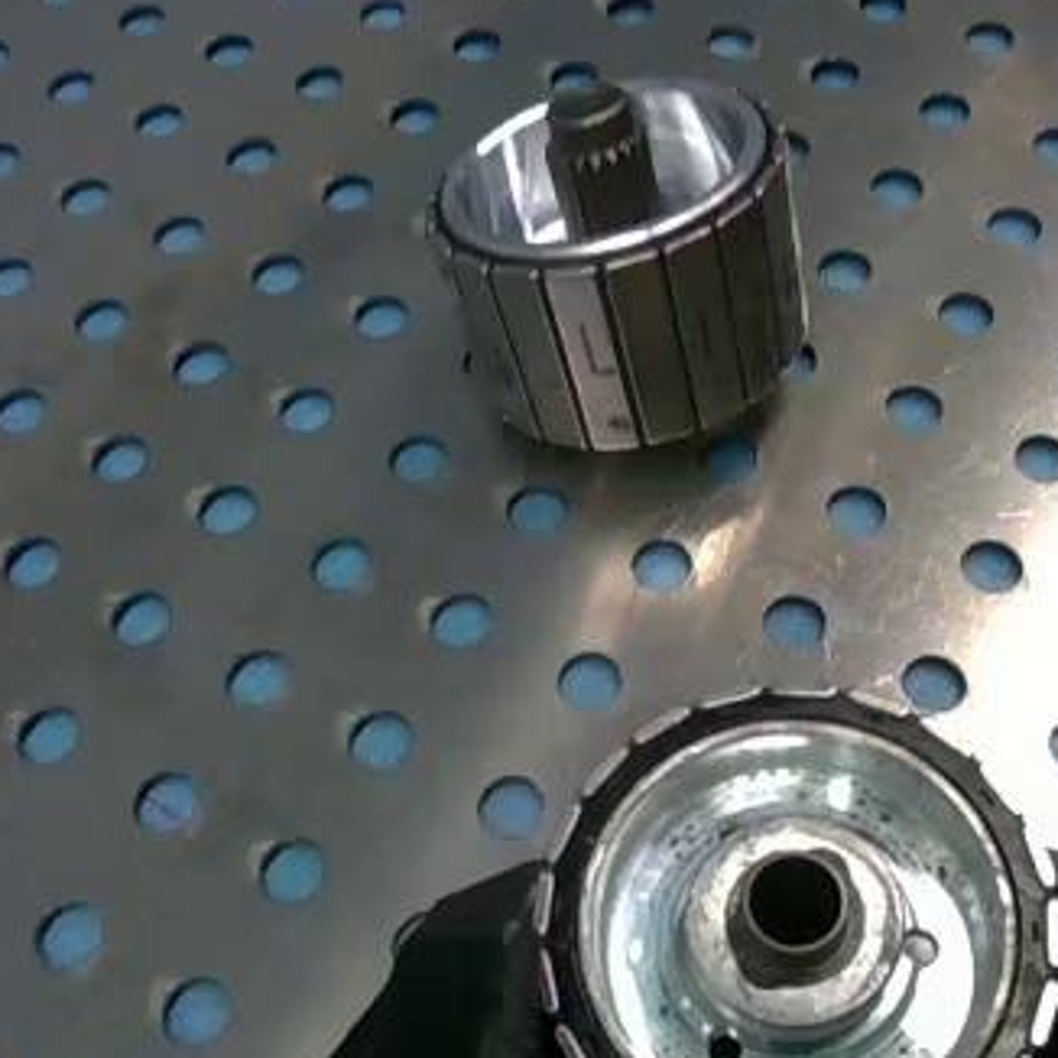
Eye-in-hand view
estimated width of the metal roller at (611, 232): 1.4 inches.
